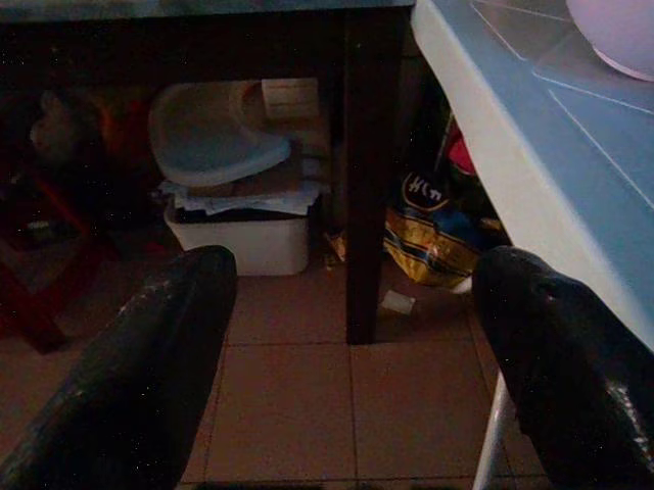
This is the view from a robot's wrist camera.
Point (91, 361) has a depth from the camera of 6.0 centimetres.
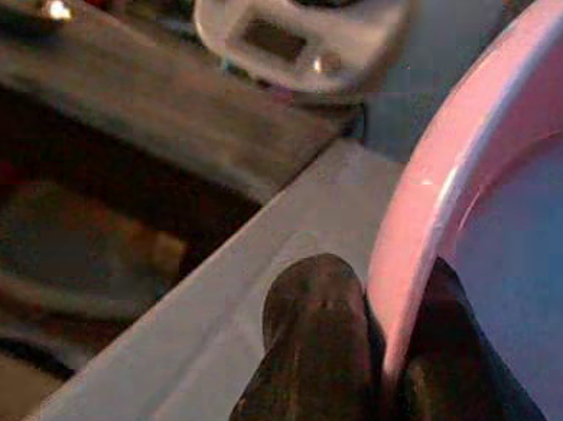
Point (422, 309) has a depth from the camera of 7.1 centimetres.
